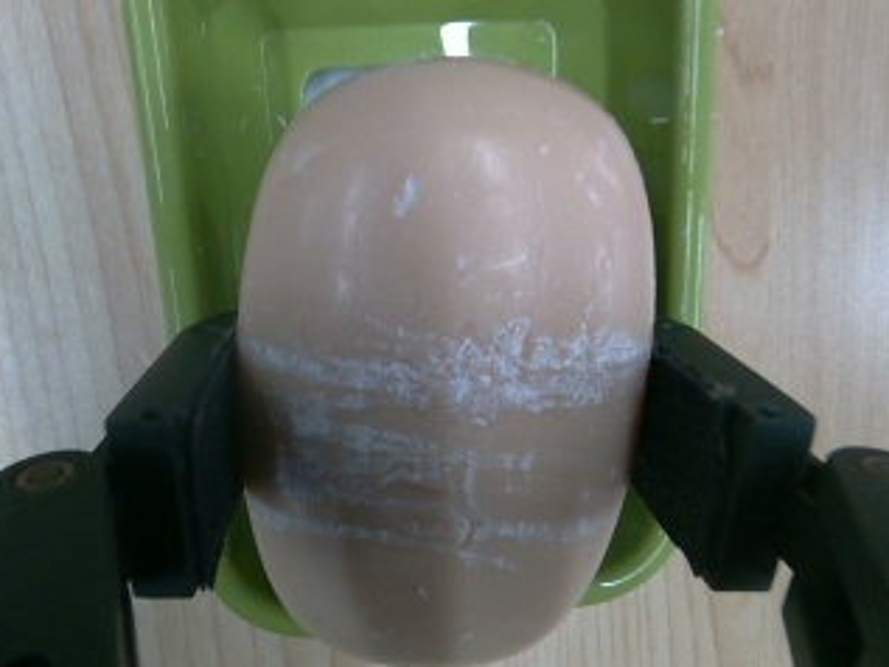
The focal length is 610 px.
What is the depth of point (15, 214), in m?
0.126
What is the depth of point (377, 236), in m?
0.063
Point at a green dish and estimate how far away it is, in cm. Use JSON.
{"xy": [231, 57], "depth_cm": 10.3}
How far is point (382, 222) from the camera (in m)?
0.063
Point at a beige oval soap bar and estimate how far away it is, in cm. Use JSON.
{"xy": [450, 276], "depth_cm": 6.3}
